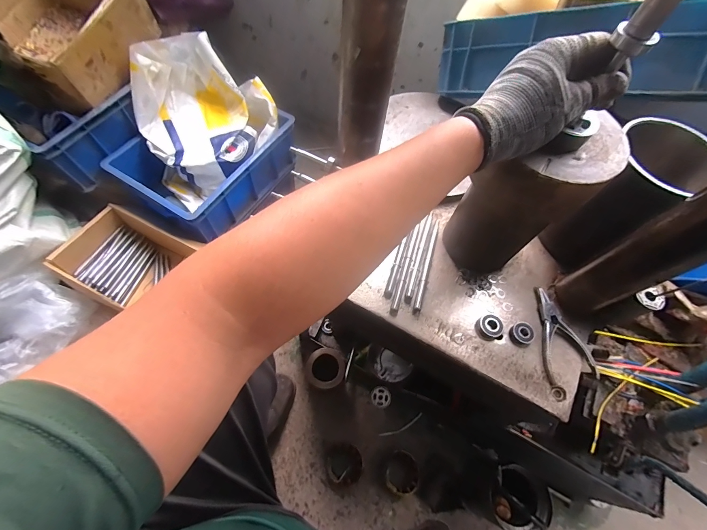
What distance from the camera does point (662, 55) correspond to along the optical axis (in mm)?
457

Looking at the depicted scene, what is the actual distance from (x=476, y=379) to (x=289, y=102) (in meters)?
1.15

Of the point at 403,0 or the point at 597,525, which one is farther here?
the point at 597,525

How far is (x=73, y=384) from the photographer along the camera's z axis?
159 millimetres

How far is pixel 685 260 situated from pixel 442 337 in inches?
10.97

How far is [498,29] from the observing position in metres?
0.55

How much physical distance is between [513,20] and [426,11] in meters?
0.37

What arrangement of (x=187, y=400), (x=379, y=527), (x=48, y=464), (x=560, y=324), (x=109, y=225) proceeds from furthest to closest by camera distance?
(x=109, y=225) → (x=379, y=527) → (x=560, y=324) → (x=187, y=400) → (x=48, y=464)

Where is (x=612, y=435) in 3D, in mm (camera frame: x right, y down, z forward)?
(406, 268, 510)

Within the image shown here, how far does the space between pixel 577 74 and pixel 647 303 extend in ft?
1.08

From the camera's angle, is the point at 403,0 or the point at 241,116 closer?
the point at 403,0

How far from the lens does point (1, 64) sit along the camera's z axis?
58.5cm

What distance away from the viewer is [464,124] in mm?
269

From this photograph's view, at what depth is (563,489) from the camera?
755mm

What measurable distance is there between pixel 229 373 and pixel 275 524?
11.06 inches

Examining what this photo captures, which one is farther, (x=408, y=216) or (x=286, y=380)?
(x=286, y=380)

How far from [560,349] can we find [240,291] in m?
0.47

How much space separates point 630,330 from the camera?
592mm

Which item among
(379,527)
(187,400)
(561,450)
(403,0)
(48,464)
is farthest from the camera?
(379,527)

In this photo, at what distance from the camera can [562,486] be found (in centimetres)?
75.5

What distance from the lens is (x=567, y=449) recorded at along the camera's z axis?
0.58m

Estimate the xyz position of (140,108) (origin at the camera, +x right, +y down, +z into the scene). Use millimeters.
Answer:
(-502, -368, 749)

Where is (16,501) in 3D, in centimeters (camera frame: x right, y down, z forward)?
(-13.7, 9.6, 12.9)
